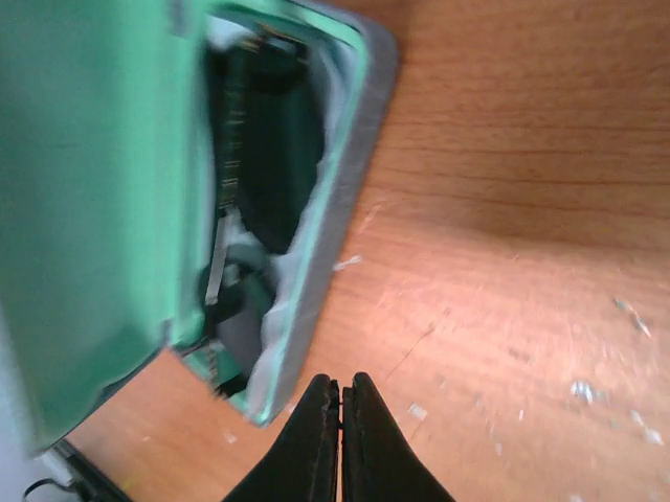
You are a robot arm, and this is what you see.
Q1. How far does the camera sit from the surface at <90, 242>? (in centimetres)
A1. 15.2 centimeters

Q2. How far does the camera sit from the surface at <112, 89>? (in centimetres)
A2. 13.1 centimeters

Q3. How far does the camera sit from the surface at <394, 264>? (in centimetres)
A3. 12.8 centimeters

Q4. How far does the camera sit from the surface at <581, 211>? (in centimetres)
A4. 9.3 centimeters

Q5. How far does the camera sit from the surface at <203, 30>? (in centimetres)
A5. 12.0 centimeters

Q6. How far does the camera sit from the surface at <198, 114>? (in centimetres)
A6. 13.3 centimeters

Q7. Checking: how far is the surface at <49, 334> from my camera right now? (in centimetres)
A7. 15.1 centimeters

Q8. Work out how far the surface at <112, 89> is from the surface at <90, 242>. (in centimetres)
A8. 5.7 centimeters

